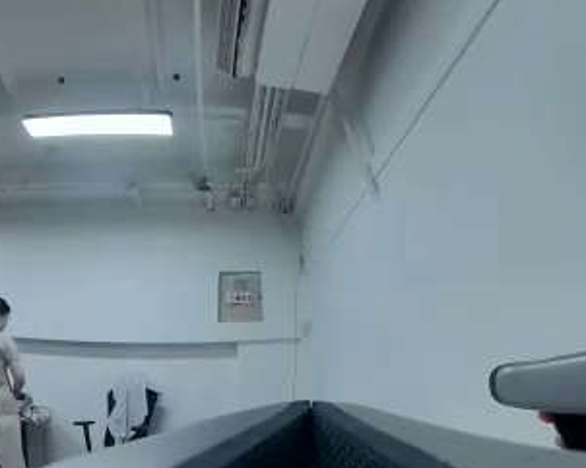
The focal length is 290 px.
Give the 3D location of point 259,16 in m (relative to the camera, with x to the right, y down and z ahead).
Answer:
(-0.208, -1.274, 1.521)

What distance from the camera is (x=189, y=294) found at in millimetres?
2959

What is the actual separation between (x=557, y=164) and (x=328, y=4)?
143.8 centimetres

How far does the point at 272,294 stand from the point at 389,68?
7.826 ft

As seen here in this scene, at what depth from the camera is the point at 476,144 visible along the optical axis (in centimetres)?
94.2

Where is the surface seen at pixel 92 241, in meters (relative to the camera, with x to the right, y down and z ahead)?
(-2.257, 0.055, 2.967)

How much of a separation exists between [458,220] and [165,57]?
2.465 meters

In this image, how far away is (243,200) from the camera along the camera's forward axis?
3.401 metres

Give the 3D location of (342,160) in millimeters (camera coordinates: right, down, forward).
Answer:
(379, -578, 2234)

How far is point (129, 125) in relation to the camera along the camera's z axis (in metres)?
1.991

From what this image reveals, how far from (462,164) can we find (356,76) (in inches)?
56.69

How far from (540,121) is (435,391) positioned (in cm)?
106.8

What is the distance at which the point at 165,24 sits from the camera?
191.8 centimetres

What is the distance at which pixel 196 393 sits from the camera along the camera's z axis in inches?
101.19

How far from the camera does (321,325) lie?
8.300 ft

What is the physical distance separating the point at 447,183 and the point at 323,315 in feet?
5.602

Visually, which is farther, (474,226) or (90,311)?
(90,311)

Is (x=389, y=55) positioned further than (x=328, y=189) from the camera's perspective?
No

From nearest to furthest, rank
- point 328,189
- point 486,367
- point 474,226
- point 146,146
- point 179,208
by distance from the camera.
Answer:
point 486,367 < point 474,226 < point 328,189 < point 146,146 < point 179,208

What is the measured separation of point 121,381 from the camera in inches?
96.16

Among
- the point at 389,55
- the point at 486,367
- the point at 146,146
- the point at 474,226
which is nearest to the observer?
the point at 486,367

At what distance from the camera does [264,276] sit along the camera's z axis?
3.203 metres

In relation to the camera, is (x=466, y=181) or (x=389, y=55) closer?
(x=466, y=181)
